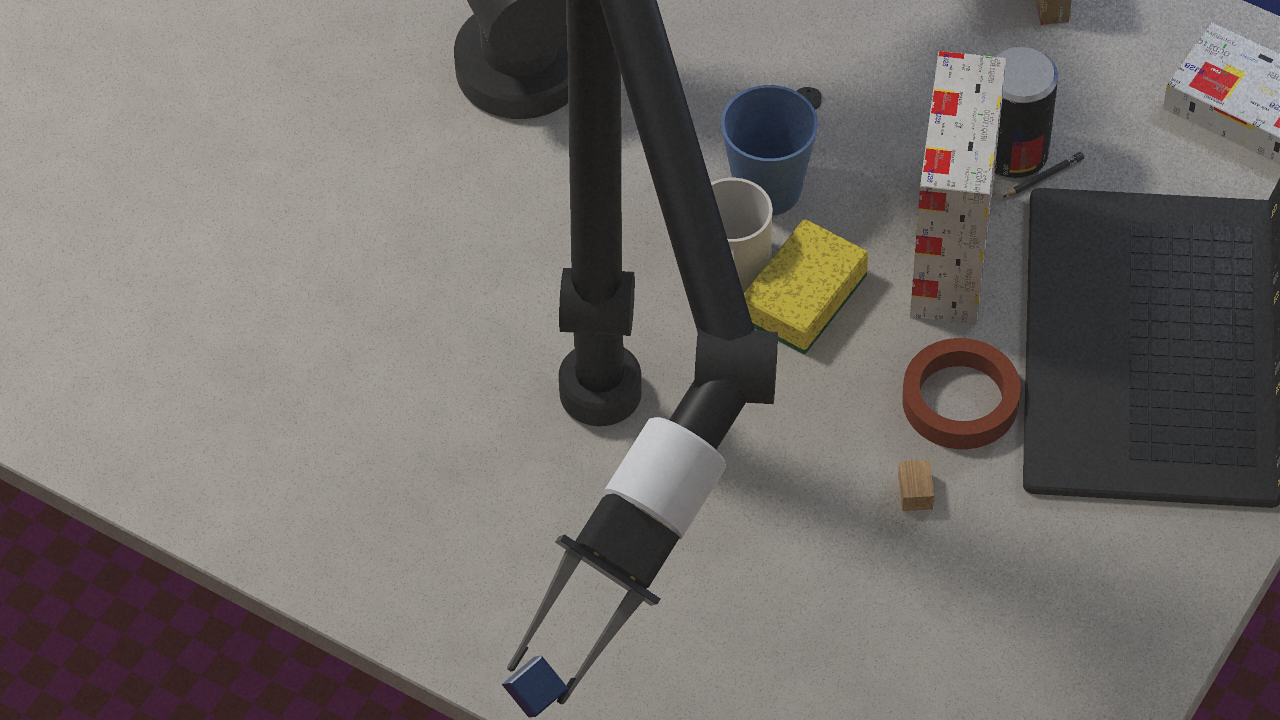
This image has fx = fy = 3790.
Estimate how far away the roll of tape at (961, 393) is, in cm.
340.1
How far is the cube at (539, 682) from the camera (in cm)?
286.2
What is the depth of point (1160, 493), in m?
3.342
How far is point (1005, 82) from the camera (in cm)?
346.7
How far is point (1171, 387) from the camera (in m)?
3.406
